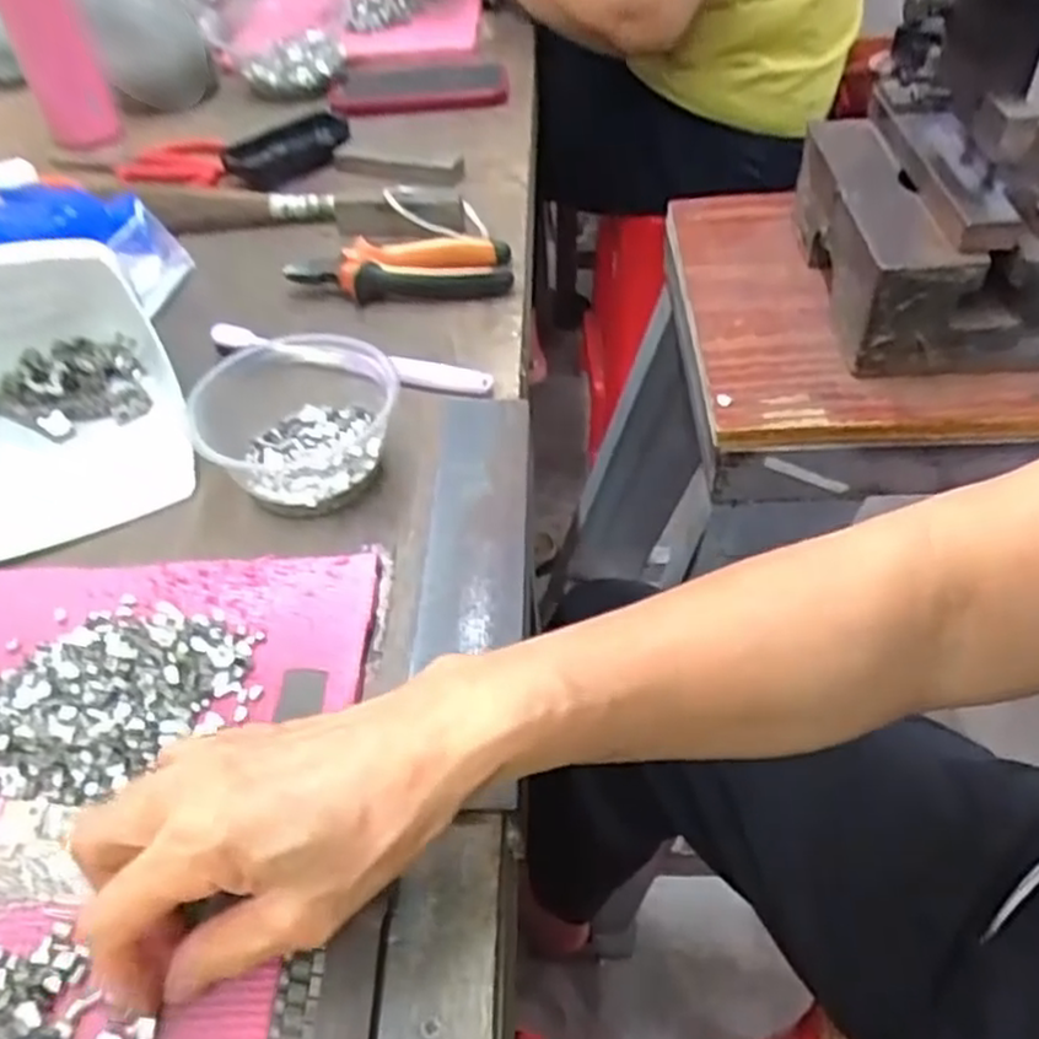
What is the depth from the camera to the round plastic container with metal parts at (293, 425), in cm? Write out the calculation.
Edges: (186, 403), (396, 402)
Physical span parallel to the image plane ≈ 11.4 cm
Span in the image = sqrt((396 - 186)^2 + (403 - 402)^2) = 210 px
Focal length ≈ 870 px
Distance from the camera = focal length * physical span / span in the image = 870 * 11.4 / 210 = 47.2 cm
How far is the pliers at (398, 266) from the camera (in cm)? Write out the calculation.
Edges: (283, 272), (512, 269)
Physical span parallel to the image plane ≈ 15.9 cm
Span in the image = sqrt((512 - 283)^2 + (272 - 269)^2) = 229 px
Distance from the camera = focal length * physical span / span in the image = 870 * 15.9 / 229 = 60.4 cm
